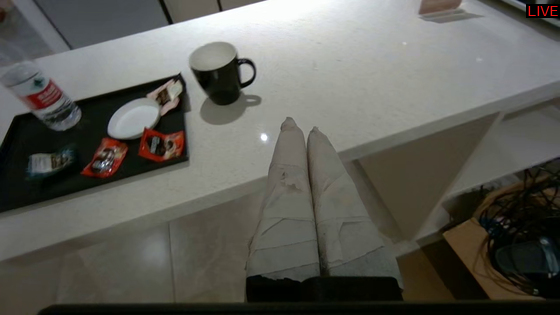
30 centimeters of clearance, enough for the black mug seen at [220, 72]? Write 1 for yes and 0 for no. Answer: 1
